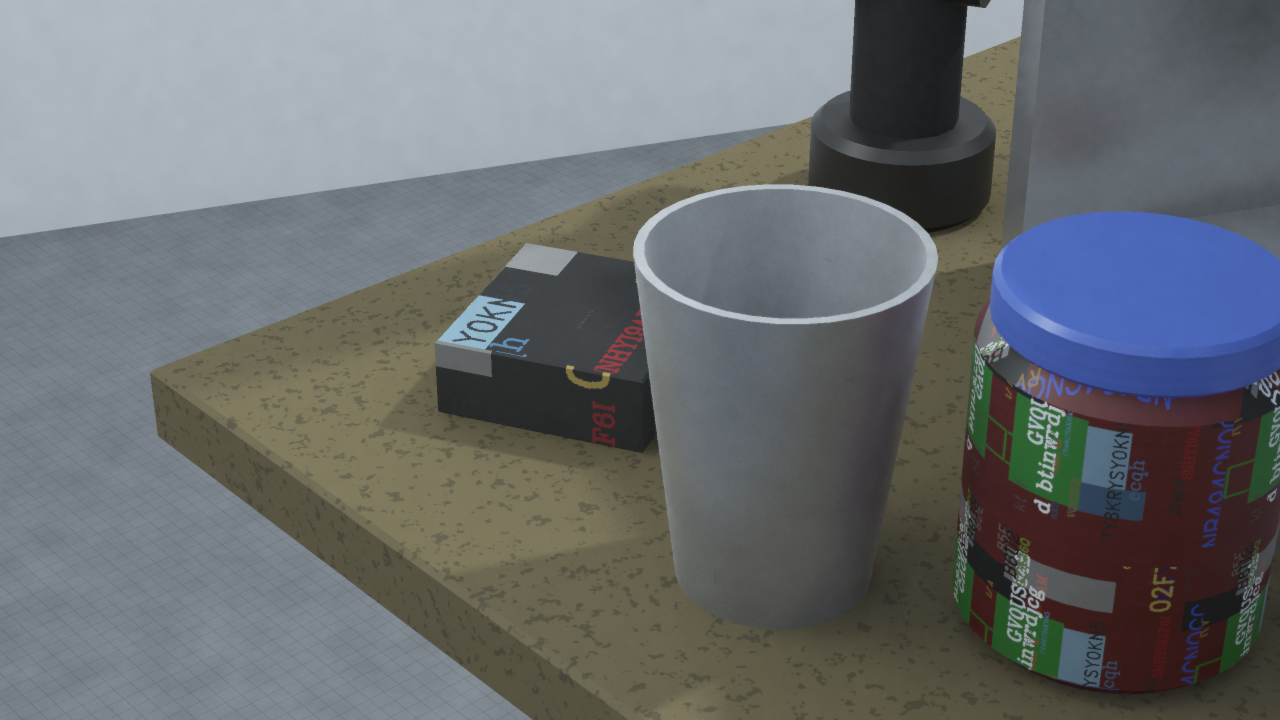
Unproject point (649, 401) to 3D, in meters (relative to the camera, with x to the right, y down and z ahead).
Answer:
(0.003, 0.013, 0.715)

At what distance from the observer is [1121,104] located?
0.799 m

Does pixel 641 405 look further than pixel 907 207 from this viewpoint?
No

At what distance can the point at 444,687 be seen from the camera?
2108mm

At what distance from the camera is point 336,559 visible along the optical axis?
708 millimetres

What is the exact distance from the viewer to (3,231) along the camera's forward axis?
2.922 meters

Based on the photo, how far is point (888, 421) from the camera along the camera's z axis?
610mm

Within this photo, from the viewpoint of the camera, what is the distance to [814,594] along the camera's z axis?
63.2 centimetres

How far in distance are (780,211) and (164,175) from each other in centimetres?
241.9

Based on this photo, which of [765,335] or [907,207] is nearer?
[765,335]

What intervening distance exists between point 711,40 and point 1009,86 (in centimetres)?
218.0

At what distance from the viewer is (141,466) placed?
8.016 feet

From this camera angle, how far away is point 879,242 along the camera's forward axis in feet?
2.085

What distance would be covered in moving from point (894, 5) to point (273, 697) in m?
1.420

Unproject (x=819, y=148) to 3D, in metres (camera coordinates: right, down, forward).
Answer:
(0.070, -0.082, 0.859)

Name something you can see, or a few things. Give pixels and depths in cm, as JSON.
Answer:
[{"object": "box", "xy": [553, 351], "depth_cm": 72.1}]

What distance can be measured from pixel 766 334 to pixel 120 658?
1686 millimetres
